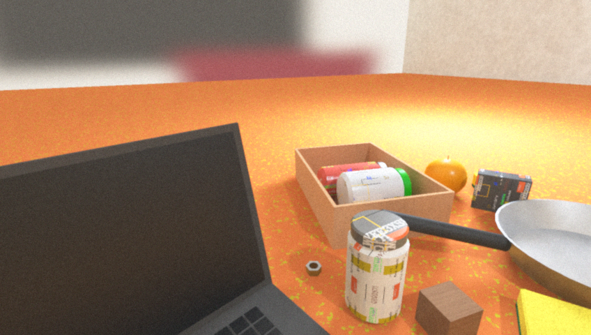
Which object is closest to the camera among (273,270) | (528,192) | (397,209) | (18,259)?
(18,259)

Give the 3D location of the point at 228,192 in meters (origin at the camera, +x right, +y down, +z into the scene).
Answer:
(-0.075, 0.028, 0.314)

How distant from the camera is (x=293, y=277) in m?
0.382

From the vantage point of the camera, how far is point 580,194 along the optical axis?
0.579m

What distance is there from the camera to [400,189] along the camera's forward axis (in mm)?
500

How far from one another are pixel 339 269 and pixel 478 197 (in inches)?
12.87

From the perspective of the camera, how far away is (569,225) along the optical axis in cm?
45.6

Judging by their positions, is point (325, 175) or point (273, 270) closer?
point (273, 270)

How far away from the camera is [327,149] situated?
0.695 m

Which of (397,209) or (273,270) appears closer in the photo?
(273,270)

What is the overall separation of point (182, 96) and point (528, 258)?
2620 mm

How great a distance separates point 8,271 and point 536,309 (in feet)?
1.563

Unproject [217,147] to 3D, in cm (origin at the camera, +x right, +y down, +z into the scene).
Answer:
(-8.4, -2.2, 30.3)

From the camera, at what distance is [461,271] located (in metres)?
0.383

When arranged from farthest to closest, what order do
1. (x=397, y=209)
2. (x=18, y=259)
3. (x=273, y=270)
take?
1. (x=397, y=209)
2. (x=273, y=270)
3. (x=18, y=259)

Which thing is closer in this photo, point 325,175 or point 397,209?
point 397,209

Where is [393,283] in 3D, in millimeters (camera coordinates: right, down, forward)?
(101, 119, 287)

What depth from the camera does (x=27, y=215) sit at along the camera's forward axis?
8.21 inches

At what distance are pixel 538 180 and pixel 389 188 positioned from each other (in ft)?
1.388

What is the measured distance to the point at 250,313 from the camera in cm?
31.5

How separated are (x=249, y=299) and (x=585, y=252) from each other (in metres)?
0.484

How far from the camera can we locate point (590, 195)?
0.575m

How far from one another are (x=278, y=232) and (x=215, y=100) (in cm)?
192.6
